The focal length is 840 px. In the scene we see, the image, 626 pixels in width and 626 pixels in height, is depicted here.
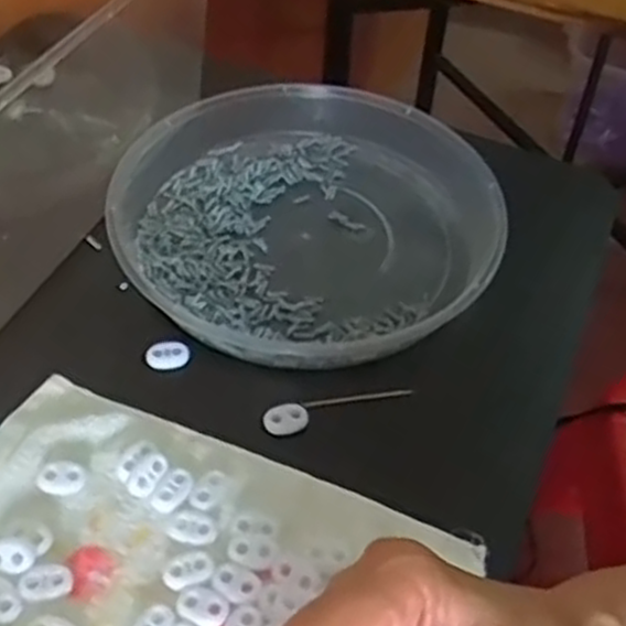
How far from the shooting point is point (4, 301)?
0.501 m

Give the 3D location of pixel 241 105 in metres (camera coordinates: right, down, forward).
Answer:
(-0.050, -0.146, 0.580)

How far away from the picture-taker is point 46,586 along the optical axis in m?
0.378

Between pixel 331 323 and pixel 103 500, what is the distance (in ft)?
0.513

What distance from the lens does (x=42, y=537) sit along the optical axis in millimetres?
390

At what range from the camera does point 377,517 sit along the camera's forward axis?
41.4 cm

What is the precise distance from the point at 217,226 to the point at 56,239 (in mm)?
100

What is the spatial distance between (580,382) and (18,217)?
1102 mm

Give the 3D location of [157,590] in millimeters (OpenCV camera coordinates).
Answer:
(-68, 119, 383)

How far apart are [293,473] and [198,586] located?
7.1 centimetres

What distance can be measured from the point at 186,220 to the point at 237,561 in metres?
0.222

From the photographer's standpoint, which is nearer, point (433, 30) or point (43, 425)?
point (43, 425)

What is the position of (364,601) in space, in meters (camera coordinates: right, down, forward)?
(0.015, 0.086, 0.266)

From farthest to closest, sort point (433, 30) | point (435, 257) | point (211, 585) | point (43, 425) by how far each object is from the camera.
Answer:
point (433, 30) > point (435, 257) > point (43, 425) > point (211, 585)

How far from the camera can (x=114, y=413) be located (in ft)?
1.434

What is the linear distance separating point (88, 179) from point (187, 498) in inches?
9.26

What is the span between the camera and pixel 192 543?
39.4cm

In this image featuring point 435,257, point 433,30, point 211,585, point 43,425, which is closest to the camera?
point 211,585

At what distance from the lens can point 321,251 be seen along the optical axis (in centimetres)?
52.6

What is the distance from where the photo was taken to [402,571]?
0.909 feet

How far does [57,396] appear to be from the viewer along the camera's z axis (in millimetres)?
442

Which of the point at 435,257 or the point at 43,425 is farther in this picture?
the point at 435,257
